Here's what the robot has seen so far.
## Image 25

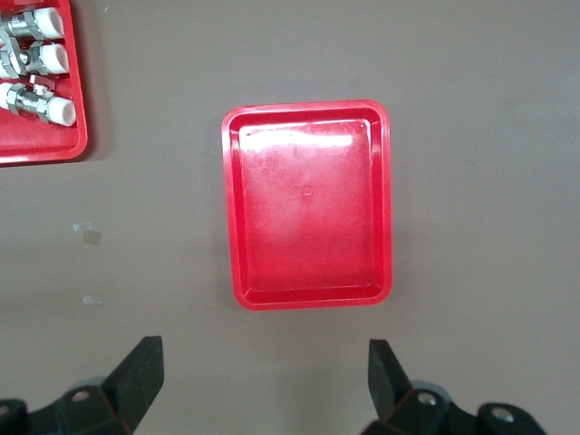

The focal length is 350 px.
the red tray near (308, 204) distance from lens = 59.0 cm
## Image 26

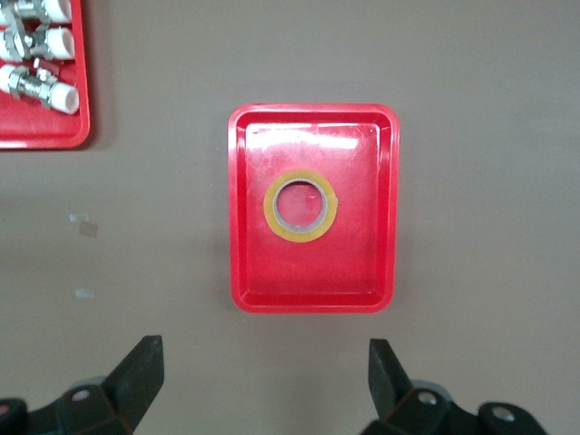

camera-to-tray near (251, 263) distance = 59.1 cm
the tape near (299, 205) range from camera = 58.0 cm
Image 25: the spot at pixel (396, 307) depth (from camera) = 61.5 cm
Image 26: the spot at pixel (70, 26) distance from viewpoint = 53.0 cm
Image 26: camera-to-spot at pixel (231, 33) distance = 54.9 cm
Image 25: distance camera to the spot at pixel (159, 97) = 57.3 cm
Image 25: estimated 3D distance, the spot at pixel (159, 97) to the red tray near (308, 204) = 30.2 cm
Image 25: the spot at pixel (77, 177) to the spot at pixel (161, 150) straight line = 15.2 cm
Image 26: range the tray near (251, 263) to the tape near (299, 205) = 12.7 cm
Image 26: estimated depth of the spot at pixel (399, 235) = 58.7 cm
